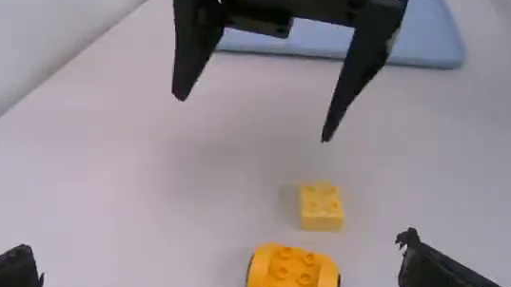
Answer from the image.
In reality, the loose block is 3.3 centimetres wide.
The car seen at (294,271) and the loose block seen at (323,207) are 6.6 centimetres apart.
